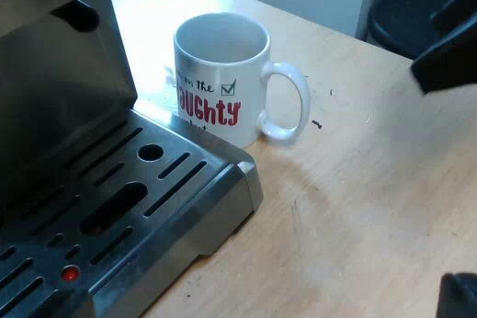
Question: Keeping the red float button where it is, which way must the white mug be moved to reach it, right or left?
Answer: Left.

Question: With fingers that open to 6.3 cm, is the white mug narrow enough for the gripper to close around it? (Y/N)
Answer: N.

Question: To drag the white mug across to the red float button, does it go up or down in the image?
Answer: Down.

